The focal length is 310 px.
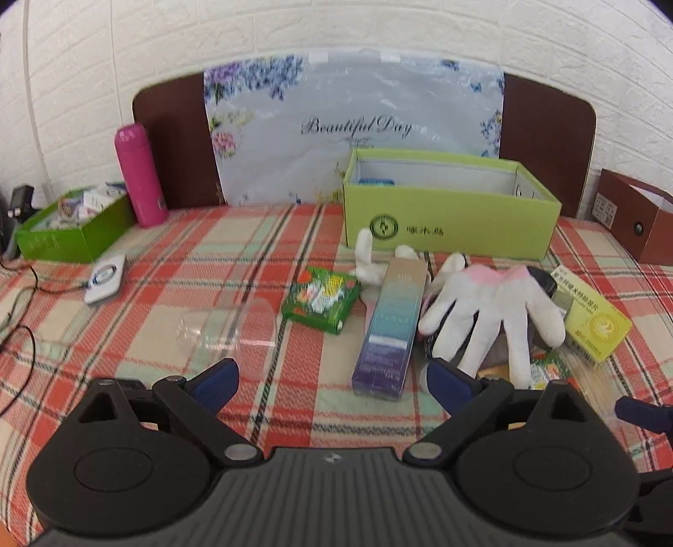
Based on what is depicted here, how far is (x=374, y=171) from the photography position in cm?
47.9

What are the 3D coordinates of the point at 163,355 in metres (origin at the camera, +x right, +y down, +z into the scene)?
(-0.168, 0.070, 0.273)

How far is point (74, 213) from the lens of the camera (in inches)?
18.14

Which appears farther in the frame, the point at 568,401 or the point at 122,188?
the point at 122,188

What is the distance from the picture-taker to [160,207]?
510 mm

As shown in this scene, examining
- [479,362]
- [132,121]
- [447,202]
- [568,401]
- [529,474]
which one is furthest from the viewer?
[132,121]

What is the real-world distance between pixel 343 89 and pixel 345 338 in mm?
366

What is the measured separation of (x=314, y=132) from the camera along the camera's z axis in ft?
1.493

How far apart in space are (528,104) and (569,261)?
26.5 centimetres

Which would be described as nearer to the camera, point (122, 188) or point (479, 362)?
point (479, 362)

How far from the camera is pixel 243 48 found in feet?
1.271

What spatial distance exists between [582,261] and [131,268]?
0.677 metres

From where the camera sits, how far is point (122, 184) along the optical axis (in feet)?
1.726

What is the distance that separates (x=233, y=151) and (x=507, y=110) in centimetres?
46.6

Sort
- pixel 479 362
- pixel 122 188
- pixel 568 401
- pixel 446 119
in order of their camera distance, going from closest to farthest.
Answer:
1. pixel 568 401
2. pixel 479 362
3. pixel 446 119
4. pixel 122 188

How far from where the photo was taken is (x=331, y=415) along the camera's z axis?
22.7 cm

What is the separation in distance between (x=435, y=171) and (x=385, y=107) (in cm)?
13.0

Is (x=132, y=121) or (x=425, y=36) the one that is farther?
(x=132, y=121)

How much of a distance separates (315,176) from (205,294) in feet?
0.914

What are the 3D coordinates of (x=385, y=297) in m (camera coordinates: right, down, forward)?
(0.048, 0.011, 0.282)

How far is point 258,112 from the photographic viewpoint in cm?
43.7

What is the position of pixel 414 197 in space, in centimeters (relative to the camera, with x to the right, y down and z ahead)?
(9.4, -10.0, 34.1)

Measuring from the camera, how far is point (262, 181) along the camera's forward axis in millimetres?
514
